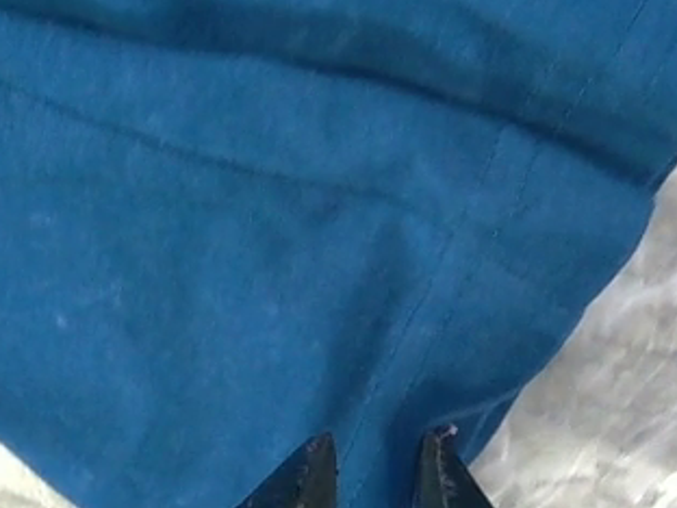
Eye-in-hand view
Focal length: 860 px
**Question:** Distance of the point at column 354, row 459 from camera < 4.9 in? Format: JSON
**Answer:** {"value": false}

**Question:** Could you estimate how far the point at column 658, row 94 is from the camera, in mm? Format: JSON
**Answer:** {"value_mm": 136}

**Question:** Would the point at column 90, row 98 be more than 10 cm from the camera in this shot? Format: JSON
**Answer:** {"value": true}

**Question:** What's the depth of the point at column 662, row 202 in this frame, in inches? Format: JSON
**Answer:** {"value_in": 5.8}

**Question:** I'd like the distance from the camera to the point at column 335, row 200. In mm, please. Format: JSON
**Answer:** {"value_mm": 155}

